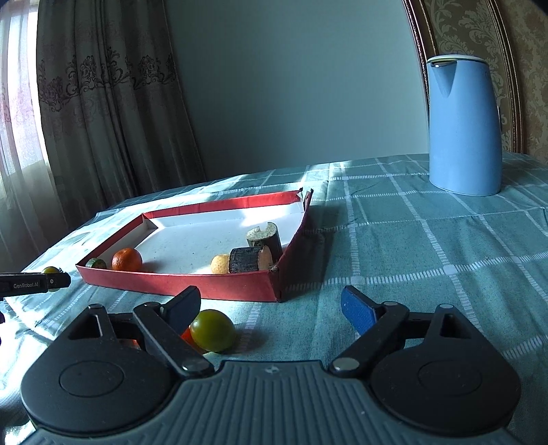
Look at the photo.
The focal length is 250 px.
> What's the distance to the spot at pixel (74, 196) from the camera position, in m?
0.870 m.
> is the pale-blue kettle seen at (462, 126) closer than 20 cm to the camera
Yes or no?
No.
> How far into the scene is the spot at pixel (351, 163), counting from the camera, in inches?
23.8 in.
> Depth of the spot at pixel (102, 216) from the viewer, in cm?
68.1 cm.
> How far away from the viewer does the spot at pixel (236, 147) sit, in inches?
51.5 in.
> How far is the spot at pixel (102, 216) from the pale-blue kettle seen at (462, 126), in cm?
92.1 cm.
